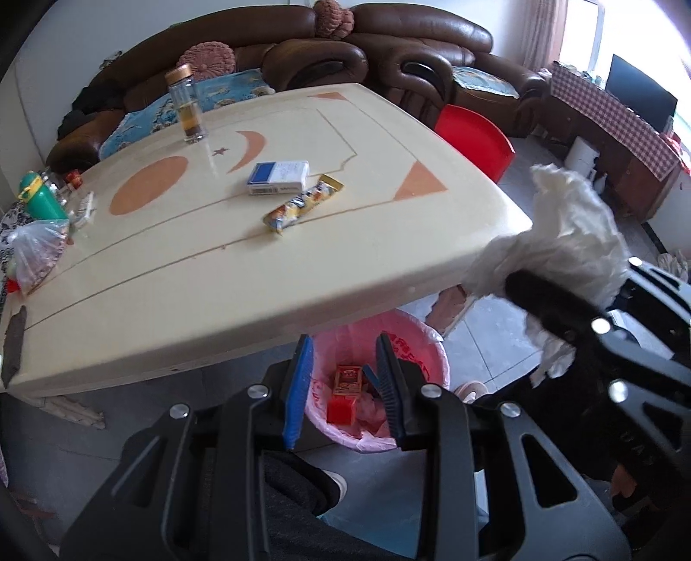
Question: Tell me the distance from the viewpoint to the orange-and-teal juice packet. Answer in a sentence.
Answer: I can't spot any orange-and-teal juice packet.

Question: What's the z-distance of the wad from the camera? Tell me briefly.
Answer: Around 8.4 cm.

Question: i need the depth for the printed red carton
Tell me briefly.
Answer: 57.2 cm, roughly.

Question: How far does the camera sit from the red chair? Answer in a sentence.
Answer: I'd say 57.8 cm.

